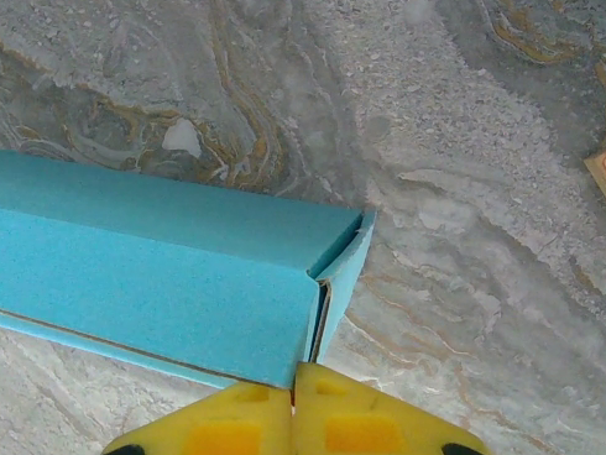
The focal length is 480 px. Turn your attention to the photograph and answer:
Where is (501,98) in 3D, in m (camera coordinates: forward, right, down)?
(0.210, 0.086, -0.056)

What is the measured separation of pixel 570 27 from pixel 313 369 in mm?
192

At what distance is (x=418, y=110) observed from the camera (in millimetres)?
218

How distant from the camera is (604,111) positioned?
0.202 meters

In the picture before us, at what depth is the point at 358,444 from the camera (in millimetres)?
74

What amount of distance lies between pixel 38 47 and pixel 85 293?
0.697 ft

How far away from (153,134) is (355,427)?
0.208 meters

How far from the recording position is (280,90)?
0.230m

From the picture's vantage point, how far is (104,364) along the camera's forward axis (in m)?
0.264

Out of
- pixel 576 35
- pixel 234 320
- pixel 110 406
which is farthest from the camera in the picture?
pixel 110 406

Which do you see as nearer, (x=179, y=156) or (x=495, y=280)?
(x=495, y=280)

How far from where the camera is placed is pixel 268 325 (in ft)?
0.309

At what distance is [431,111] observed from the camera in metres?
0.217

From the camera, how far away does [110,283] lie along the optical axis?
105 millimetres

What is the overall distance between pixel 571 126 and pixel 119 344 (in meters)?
0.197

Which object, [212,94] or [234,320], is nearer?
[234,320]

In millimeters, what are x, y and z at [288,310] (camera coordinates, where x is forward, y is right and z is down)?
(95, -3, 16)

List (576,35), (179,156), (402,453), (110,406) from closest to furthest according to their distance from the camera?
(402,453)
(576,35)
(179,156)
(110,406)

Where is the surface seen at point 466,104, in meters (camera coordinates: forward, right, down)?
(0.213, 0.072, -0.054)

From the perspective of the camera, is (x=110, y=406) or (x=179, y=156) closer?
(x=179, y=156)

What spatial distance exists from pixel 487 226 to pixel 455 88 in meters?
0.063

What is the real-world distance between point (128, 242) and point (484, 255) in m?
0.163

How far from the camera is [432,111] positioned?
21.6cm
